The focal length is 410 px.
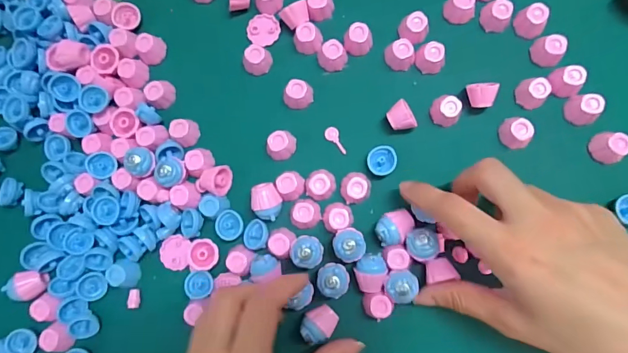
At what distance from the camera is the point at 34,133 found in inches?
11.42

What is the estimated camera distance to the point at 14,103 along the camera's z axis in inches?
11.12

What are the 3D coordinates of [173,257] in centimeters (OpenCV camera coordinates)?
(-9.6, 5.5, 28.0)

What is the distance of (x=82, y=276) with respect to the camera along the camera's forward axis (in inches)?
10.93

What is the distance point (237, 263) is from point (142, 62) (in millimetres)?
161

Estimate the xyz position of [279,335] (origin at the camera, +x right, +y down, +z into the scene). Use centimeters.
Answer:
(-2.2, 10.3, 26.5)

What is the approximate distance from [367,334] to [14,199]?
0.263m

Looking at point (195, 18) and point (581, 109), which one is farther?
point (195, 18)

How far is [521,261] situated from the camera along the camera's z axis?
200 mm

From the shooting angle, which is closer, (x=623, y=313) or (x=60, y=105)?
(x=623, y=313)

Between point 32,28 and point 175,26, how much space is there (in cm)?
9.9

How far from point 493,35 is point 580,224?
144 mm

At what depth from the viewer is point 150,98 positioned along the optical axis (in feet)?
0.931

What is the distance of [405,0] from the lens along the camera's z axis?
11.46 inches

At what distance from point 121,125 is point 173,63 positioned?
59mm

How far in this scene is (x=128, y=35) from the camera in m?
0.292

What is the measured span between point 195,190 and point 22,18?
178mm

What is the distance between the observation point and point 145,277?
28.3cm

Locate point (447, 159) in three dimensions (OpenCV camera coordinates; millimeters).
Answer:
(91, -11, 278)

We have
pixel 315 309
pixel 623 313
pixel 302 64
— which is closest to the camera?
pixel 623 313

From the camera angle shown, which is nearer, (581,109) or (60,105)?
(581,109)

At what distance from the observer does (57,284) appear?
278mm

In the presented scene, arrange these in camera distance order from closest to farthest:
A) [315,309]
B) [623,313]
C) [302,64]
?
[623,313], [315,309], [302,64]
